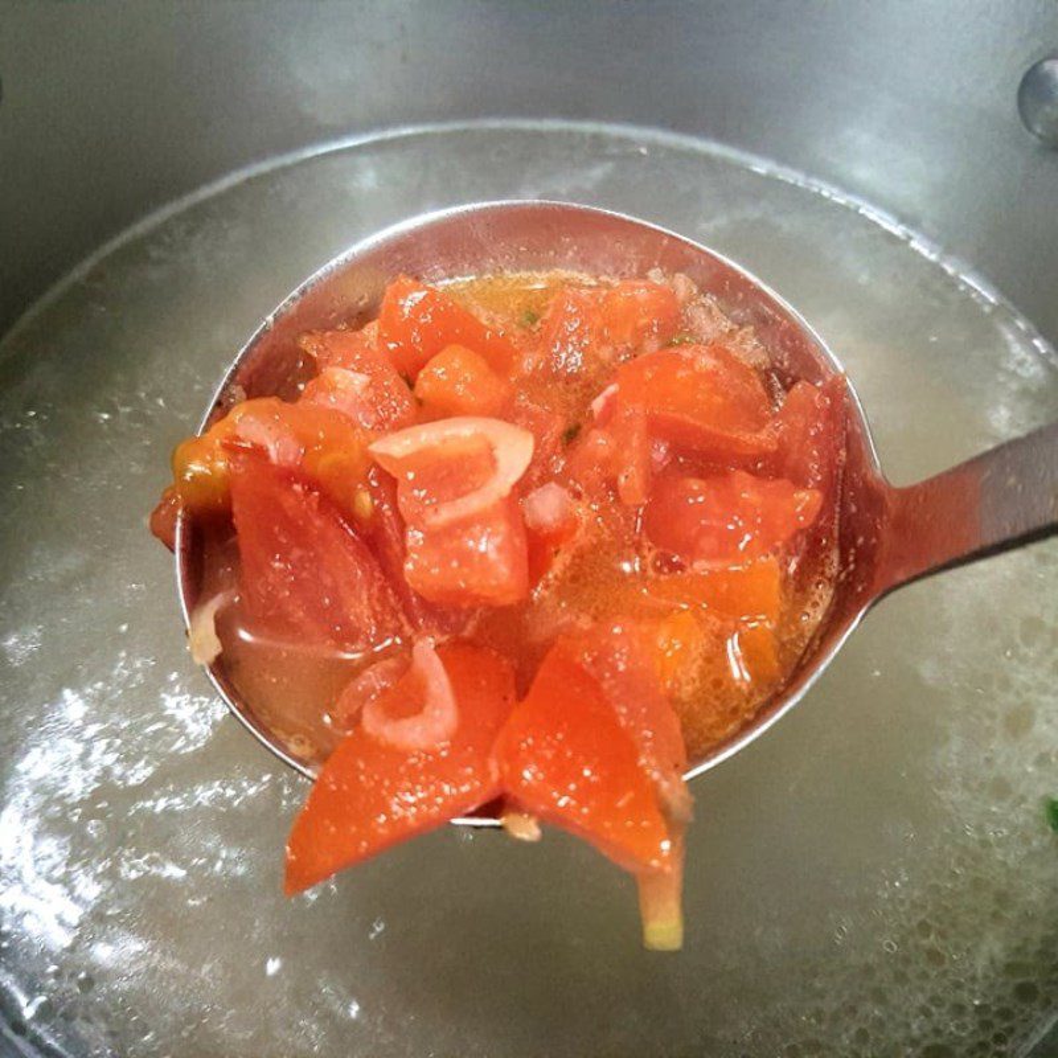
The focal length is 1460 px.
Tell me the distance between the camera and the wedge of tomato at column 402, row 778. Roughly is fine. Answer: 0.17 meters
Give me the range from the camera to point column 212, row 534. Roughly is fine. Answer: 0.20 meters
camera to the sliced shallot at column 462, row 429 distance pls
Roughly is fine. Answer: 0.18 meters
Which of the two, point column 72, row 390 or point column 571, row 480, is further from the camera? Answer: point column 72, row 390
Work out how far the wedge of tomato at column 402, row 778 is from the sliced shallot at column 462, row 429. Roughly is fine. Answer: 0.04 meters
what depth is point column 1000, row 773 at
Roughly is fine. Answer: 0.21 meters
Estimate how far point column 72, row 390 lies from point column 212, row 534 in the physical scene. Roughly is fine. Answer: 0.06 meters
